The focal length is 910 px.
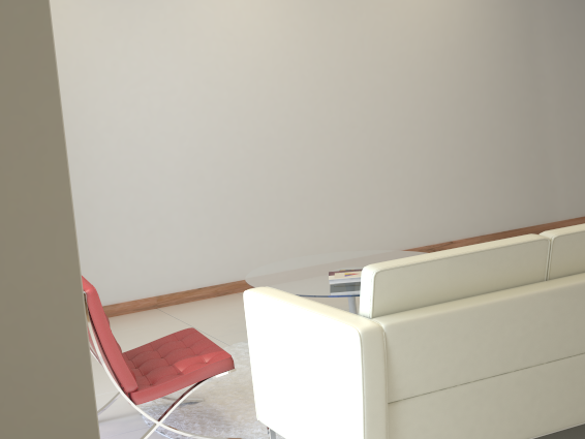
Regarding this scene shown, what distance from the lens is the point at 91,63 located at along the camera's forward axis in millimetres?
6966

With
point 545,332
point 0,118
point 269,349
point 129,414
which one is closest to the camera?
point 0,118

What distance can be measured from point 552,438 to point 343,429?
1.15 metres

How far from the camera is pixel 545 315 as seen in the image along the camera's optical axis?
3.54 meters

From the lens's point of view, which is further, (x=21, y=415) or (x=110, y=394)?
(x=110, y=394)

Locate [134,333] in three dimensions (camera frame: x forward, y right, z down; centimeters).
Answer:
(658, -113, 82)

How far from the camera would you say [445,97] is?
8.49 m

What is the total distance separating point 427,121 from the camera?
8.40 meters

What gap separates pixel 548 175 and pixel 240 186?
10.6ft

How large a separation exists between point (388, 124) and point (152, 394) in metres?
4.66

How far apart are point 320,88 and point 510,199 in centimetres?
224

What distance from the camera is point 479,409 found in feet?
11.5

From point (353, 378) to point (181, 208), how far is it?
4.33 m

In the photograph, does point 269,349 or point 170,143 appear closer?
point 269,349

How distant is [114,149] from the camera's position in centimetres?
710

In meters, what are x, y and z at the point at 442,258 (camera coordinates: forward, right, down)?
(3.36, 0.53, 0.14)

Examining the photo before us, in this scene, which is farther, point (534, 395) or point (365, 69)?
point (365, 69)

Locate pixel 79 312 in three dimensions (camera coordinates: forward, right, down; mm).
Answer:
(1174, -275, 120)

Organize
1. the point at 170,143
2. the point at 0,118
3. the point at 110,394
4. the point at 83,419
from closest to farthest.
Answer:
the point at 0,118
the point at 83,419
the point at 110,394
the point at 170,143

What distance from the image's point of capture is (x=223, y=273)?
760cm

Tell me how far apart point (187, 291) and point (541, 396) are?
4210mm

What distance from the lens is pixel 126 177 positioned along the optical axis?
7162 millimetres

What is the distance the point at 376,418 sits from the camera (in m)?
3.26
